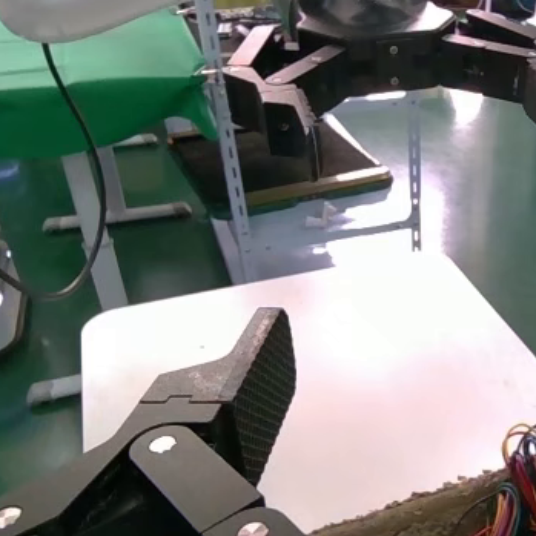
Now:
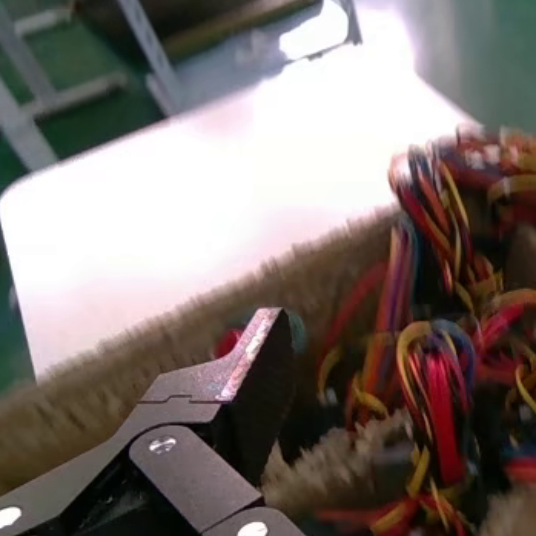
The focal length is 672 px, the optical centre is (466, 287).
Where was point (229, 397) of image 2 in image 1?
on the gripper
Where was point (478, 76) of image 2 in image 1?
[512, 271]
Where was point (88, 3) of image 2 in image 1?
[182, 141]
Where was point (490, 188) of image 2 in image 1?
out of view
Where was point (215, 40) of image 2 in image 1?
[290, 201]
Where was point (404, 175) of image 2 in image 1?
[514, 442]
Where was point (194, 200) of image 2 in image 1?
hidden
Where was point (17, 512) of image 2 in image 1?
on the gripper
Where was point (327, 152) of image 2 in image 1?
[391, 344]
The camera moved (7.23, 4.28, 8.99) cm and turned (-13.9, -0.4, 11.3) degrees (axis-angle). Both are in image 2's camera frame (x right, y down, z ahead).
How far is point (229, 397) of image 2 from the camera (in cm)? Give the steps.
Match in image 1: it moves with the camera, so can't triangulate
Estimated depth ≈ 11.2 cm
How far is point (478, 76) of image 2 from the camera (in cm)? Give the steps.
Match in image 1: (512, 271)
Lens distortion: small
With the camera's turn undone = (512, 271) rotated by (13.9, 0.4, -11.3) degrees = (498, 95)
Disparity in x = 498 - 478 = 20 px
Pixels from centre = 498 - 466 = 32 px
Depth = (focal length * move right - pixels from centre * move ahead) / disparity = (672 * 7.23 - 32 * 8.99) / 20 = (4858.56 - 287.68) / 20 = 4570.88 / 20 = 228.5 cm
